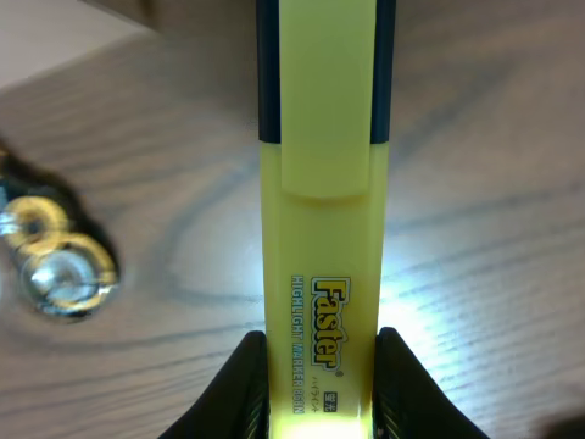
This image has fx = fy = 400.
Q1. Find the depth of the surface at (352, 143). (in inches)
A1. The surface at (352, 143) sits about 2.8 inches away.

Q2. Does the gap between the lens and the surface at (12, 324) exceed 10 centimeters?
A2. Yep.

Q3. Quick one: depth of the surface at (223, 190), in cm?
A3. Around 19.4 centimeters.

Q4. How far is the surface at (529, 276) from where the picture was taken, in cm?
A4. Close to 18.8 centimeters.

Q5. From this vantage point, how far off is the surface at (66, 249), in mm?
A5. Roughly 195 millimeters from the viewpoint.

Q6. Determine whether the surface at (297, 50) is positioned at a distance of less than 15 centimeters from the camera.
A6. Yep.

